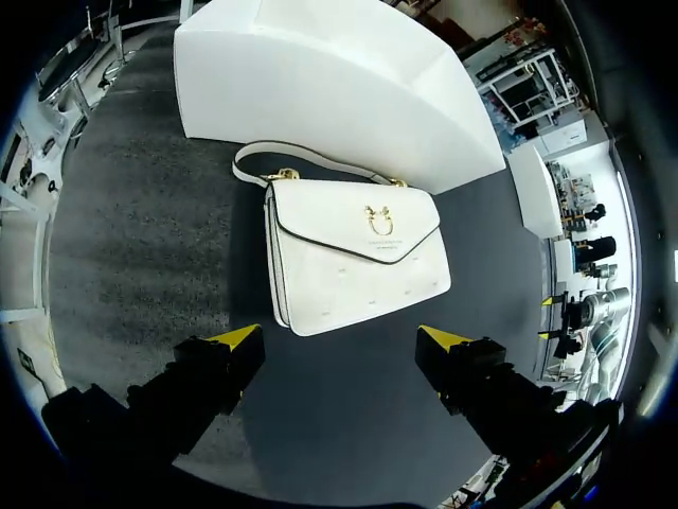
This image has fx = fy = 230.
Estimate how far from the lens the spot at pixel (386, 298) is.
0.20 m

When you look at this picture and think about how far things are from the camera, which would you say is nearer, the gold clasp near (378, 220) or the spot at pixel (521, 327)?
The gold clasp near (378, 220)

Along the viewing direction, how far away is the spot at pixel (214, 253)?
0.20 m

